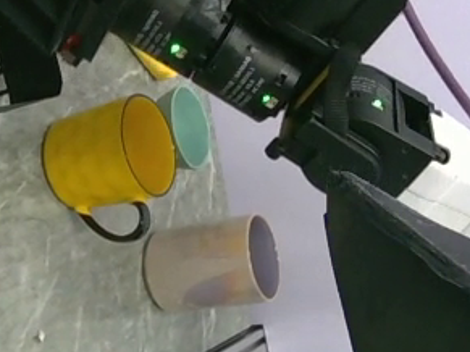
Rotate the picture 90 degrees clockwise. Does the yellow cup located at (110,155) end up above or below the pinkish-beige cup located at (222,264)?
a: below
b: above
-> b
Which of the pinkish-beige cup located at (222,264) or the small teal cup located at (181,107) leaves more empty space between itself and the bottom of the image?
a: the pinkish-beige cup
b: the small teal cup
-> b
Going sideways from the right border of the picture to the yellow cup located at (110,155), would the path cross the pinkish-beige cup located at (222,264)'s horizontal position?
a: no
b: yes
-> b
